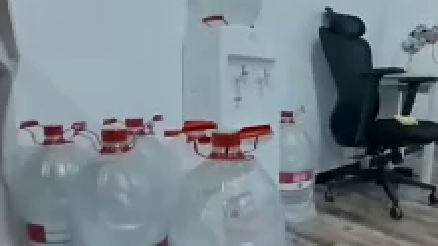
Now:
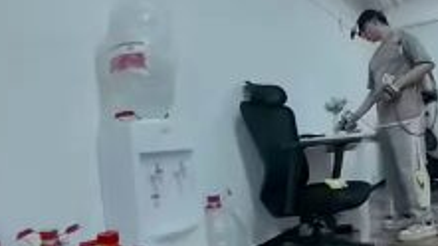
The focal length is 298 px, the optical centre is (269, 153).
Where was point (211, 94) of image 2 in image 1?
[292, 14]
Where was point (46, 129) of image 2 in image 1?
[136, 27]
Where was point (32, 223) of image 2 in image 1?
[117, 113]
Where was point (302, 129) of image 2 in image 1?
[376, 64]
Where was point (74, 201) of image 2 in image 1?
[157, 95]
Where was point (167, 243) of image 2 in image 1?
hidden
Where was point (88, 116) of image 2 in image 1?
[175, 18]
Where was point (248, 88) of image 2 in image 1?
[328, 14]
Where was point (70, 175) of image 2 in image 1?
[155, 73]
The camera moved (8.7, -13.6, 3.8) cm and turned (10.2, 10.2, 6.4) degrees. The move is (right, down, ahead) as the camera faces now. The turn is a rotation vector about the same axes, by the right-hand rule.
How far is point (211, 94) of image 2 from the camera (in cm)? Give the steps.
In image 1: (292, 14)
Lens distortion: too large to triangulate
Depth ≈ 157.8 cm
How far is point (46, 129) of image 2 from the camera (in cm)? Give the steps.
In image 1: (136, 27)
Lens distortion: too large to triangulate
Depth ≈ 91.3 cm
